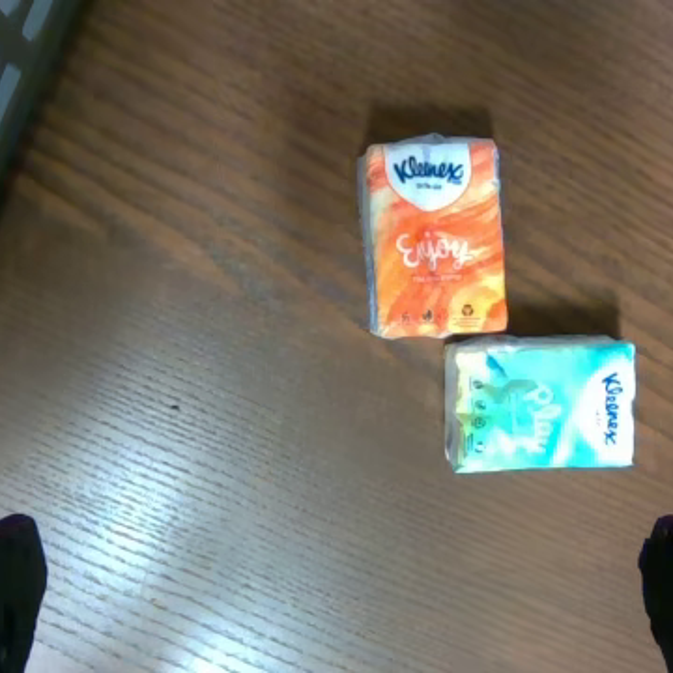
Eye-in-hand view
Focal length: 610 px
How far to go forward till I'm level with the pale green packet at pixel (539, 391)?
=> Estimated 13cm.
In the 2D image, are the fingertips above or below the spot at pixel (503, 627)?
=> The fingertips appear above the spot at pixel (503, 627) in the 2D image.
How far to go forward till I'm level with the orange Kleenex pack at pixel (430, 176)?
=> Estimated 16cm.
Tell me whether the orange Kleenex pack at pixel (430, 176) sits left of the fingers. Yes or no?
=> No
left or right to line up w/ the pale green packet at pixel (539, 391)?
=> Looks like right.
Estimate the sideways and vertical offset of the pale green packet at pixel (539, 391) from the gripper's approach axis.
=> It's 8cm right and 5cm down.
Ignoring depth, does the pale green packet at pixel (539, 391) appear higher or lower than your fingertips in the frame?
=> The pale green packet at pixel (539, 391) is higher in the frame.
